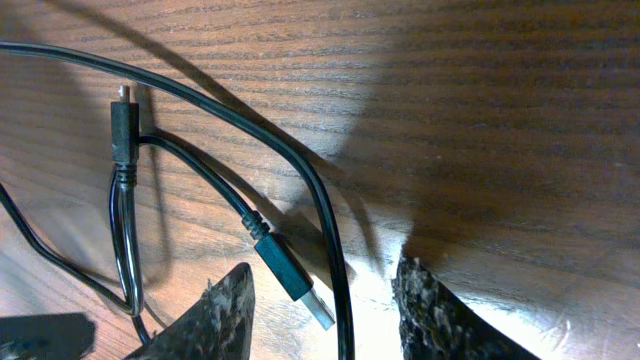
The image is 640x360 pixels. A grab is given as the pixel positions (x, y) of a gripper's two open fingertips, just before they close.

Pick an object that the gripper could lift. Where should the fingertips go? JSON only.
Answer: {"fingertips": [[107, 210], [158, 244]]}

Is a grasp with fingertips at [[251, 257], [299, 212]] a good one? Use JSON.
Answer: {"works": true}

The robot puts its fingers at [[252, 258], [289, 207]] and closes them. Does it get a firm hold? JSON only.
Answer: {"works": true}

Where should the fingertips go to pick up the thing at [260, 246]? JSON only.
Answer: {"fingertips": [[249, 255], [300, 214]]}

